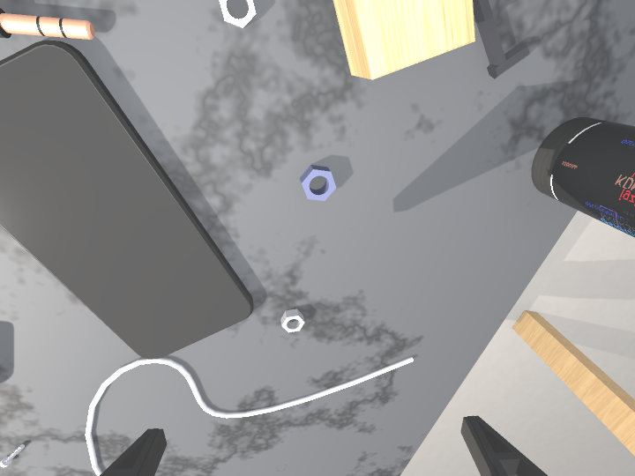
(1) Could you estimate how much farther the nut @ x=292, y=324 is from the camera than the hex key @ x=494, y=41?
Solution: 6 cm
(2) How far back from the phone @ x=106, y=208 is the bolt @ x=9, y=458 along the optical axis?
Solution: 7 cm
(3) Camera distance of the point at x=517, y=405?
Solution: 190 cm
